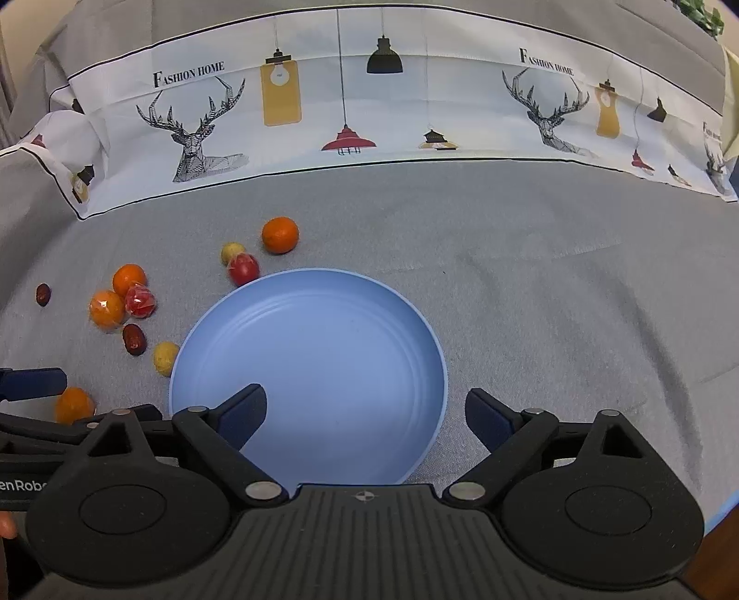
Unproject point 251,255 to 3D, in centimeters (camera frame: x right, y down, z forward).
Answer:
(-11.2, -5.2, 32.2)

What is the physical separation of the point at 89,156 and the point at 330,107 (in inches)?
16.97

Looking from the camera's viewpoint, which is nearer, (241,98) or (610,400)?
(610,400)

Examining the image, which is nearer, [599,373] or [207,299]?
[599,373]

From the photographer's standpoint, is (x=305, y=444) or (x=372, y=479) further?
(x=305, y=444)

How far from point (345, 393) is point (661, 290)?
37.9 cm

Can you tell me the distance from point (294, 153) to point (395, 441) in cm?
43.3

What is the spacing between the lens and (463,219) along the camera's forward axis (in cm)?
37.2

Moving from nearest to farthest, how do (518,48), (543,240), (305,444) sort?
(305,444) → (543,240) → (518,48)

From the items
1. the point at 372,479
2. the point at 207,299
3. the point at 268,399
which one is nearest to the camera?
the point at 372,479

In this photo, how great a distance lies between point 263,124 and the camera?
19.04 inches

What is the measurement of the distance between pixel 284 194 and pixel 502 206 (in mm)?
271

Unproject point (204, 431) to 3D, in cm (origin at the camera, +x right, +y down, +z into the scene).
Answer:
(-4.1, 3.1, 7.7)

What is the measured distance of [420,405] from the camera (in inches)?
9.16

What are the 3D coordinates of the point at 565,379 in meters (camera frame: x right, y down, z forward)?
(0.162, 0.057, 0.245)

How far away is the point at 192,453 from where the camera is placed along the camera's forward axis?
7.0 centimetres

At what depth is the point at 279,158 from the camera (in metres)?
0.471

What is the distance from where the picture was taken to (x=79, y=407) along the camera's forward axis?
0.677ft

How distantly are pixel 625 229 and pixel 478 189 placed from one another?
22.0 cm

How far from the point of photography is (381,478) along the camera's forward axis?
0.198 metres

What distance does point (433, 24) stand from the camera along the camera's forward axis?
406 mm

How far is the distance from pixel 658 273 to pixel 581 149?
0.320 m

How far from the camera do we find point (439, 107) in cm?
49.6
